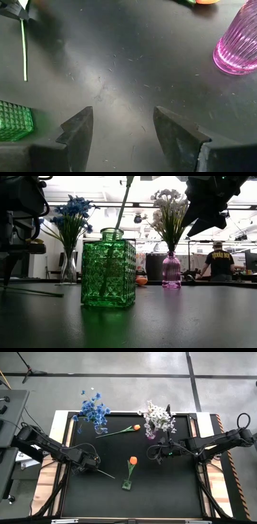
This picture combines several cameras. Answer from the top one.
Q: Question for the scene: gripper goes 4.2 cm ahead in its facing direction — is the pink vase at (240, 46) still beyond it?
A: Yep.
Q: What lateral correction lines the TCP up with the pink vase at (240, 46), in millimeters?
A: 148 to the right
